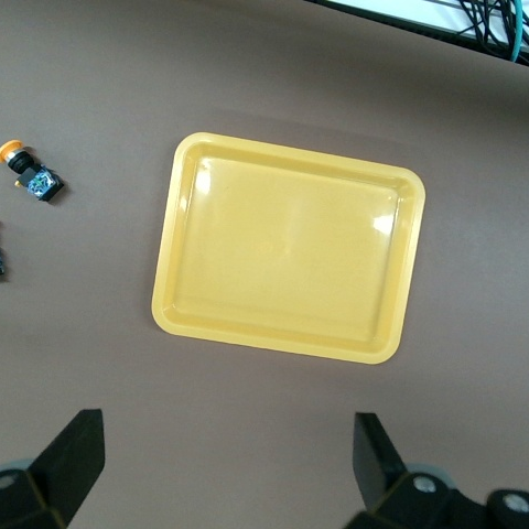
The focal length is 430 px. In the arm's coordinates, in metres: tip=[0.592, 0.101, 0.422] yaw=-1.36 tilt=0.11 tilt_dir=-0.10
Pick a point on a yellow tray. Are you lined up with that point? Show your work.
Yellow tray: pixel (285, 248)
Going straight down, the gripper lands at: (240, 305)
Gap right in the picture ≈ 0.064 m
Gap up in the picture ≈ 0.077 m
Picture right, in the arm's axes = (cos(yaw), sin(yaw)) = (cos(-1.36), sin(-1.36)) = (0.209, -0.978)
Picture up, in the arm's axes = (-sin(yaw), cos(yaw)) = (0.978, 0.209)
Move = gap right × picture right + gap up × picture up = 0.064 × (0.209, -0.978) + 0.077 × (0.978, 0.209) = (0.089, -0.046) m
Target = tip + move = (0.592, 0.101) + (0.089, -0.046) = (0.681, 0.055) m
Distance to move = √(0.089² + (-0.046)²) = 0.100 m
Lined up (within 0.02 m)? 0.100 ≥ 0.02, so no
